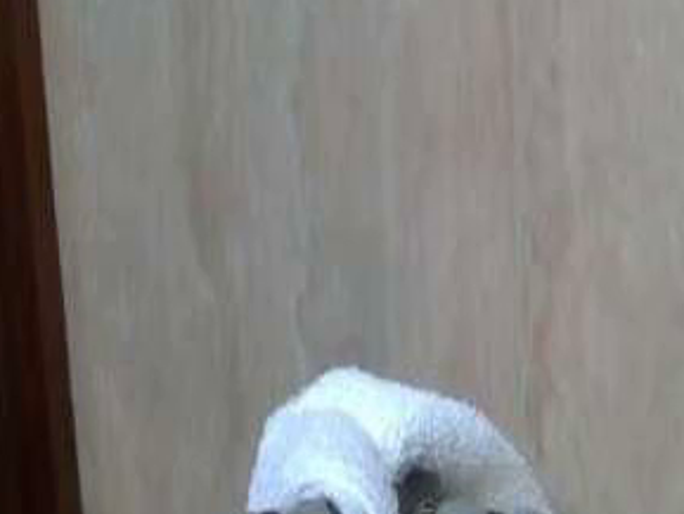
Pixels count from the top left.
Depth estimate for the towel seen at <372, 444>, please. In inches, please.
7.5
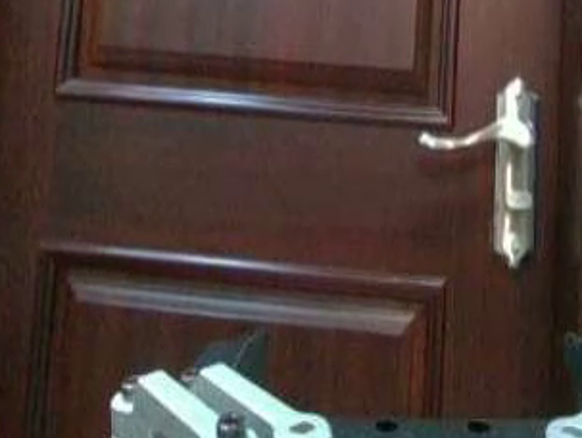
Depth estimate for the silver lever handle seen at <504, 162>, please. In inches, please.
24.9
